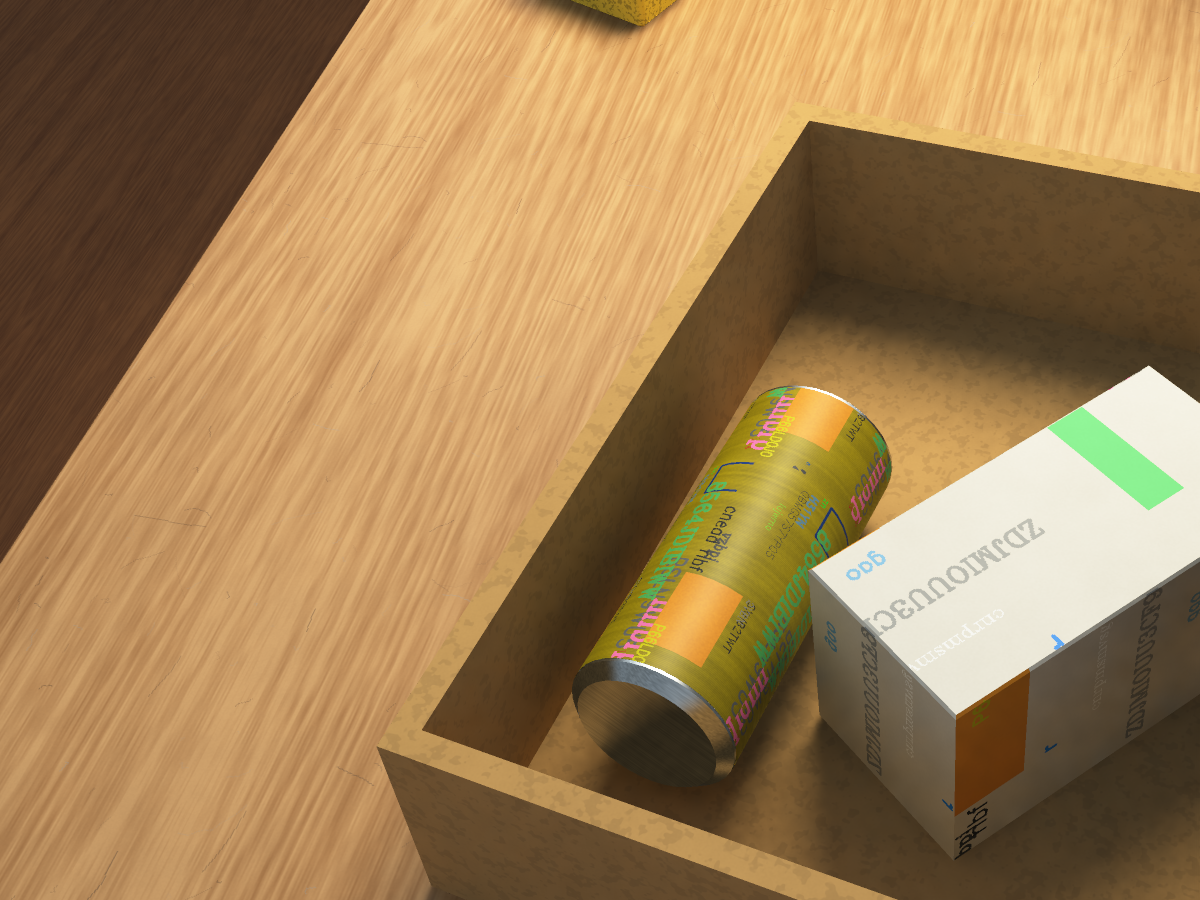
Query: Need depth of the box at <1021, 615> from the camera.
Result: 493 mm
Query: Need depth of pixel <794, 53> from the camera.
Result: 813 mm
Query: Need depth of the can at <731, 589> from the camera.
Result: 533 mm
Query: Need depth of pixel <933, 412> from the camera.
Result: 648 mm
